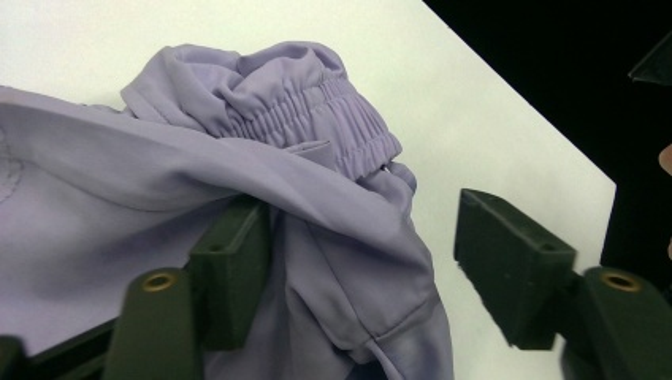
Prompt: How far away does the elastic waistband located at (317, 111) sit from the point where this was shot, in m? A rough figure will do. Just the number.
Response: 0.12

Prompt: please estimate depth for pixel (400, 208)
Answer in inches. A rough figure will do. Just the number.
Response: 5

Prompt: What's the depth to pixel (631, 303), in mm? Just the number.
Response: 56

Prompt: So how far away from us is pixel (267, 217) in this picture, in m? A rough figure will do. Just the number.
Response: 0.09

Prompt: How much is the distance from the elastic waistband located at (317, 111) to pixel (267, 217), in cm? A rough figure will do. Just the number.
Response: 5

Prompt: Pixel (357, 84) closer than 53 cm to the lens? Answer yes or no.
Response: yes

